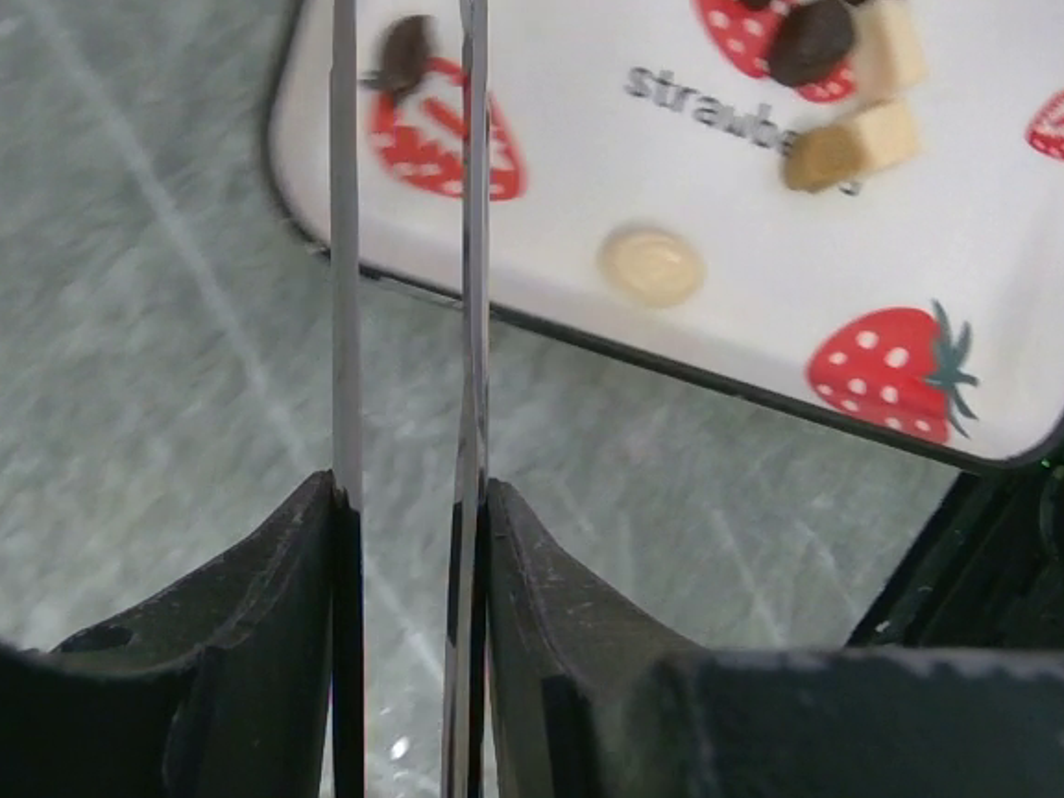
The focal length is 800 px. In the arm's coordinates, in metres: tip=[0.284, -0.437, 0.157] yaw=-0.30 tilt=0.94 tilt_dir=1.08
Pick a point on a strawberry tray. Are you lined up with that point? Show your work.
Strawberry tray: pixel (894, 309)
Going straight down, the gripper lands at: (338, 461)
Gap right in the picture ≈ 0.228 m
Gap up in the picture ≈ 0.063 m
Picture right, in the arm's axes = (cos(yaw), sin(yaw)) = (cos(-0.30), sin(-0.30)) = (0.955, -0.296)
Picture up, in the arm's axes = (-sin(yaw), cos(yaw)) = (0.296, 0.955)
Move = gap right * picture right + gap up * picture up = 0.228 * (0.955, -0.296) + 0.063 * (0.296, 0.955) = (0.236, -0.007) m
New position = tip + move = (0.284, -0.437) + (0.236, -0.007) = (0.520, -0.444) m
Distance to move = sqrt(0.236^2 + (-0.007)^2) = 0.236 m
Lined up (within 0.02 m)? 0.236 >= 0.02, so no
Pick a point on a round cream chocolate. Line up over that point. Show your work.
Round cream chocolate: pixel (651, 263)
Going straight down, the gripper lands at: (338, 461)
Gap right in the picture ≈ 0.109 m
Gap up in the picture ≈ 0.073 m
Picture right, in the arm's axes = (cos(yaw), sin(yaw)) = (cos(-0.30), sin(-0.30)) = (0.955, -0.296)
Picture up, in the arm's axes = (-sin(yaw), cos(yaw)) = (0.296, 0.955)
Move = gap right * picture right + gap up * picture up = 0.109 * (0.955, -0.296) + 0.073 * (0.296, 0.955) = (0.126, 0.037) m
New position = tip + move = (0.284, -0.437) + (0.126, 0.037) = (0.410, -0.400) m
Distance to move = sqrt(0.126^2 + 0.037^2) = 0.131 m
Lined up already (within 0.02 m)? 0.131 >= 0.02, so no
